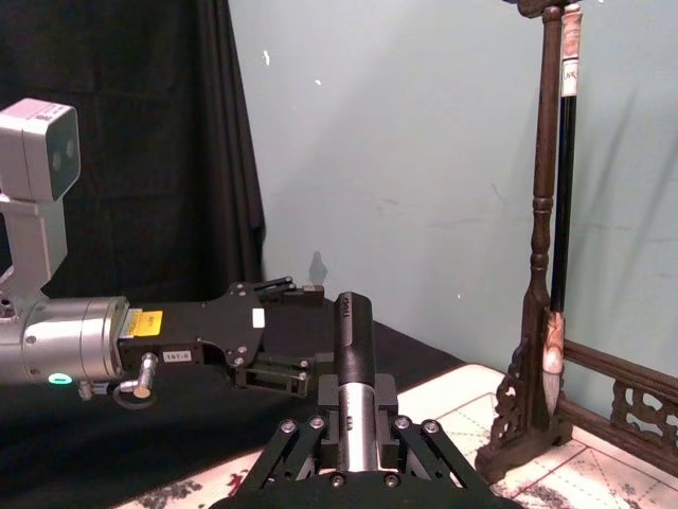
Prompt: does pixel (249, 240) sit further than 200 centimetres away from the lens
Response: No.

Prompt: From the camera, how far is pixel (663, 259)? Measure in cm. Number only.
Response: 31.2

Prompt: which is nearer, pixel (444, 459) or pixel (674, 258)
Response: pixel (444, 459)

Prompt: Camera-to-pixel (345, 319) range? Measure in cm. Number only.
Response: 17.1

Prompt: closer one? pixel (648, 117) / pixel (212, 84)
Response: pixel (648, 117)

Prompt: How far from pixel (648, 117) is pixel (212, 84)? Measure in cm. Number only.
Response: 75.6

